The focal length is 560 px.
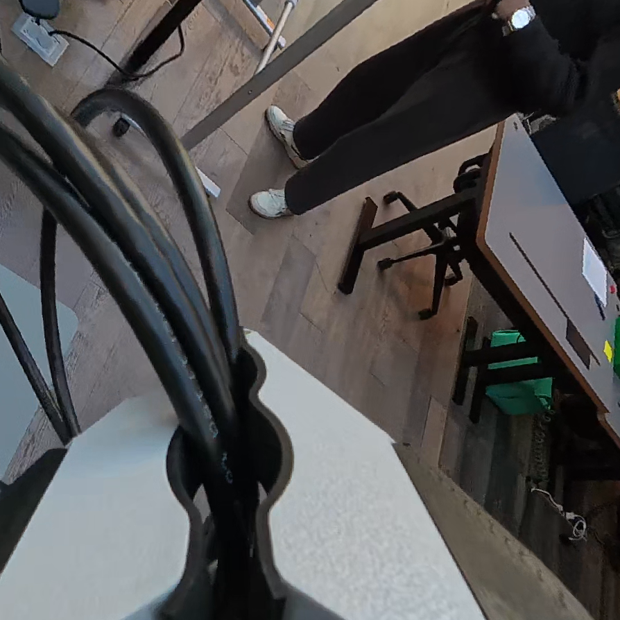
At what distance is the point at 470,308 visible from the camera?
3.509m

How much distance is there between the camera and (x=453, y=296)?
3389 mm

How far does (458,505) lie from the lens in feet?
0.276

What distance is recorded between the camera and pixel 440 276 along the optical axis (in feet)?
9.903

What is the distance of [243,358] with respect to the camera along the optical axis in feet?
0.394

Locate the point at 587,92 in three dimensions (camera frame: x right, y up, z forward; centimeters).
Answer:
(68.5, 52.5, 162.9)

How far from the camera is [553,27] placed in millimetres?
1607

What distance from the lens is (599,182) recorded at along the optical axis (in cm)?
282.2

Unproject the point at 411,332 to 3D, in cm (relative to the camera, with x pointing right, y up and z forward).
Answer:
(49.8, -15.3, 298.7)

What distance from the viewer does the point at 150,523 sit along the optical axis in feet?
0.245

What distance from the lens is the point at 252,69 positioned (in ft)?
8.334
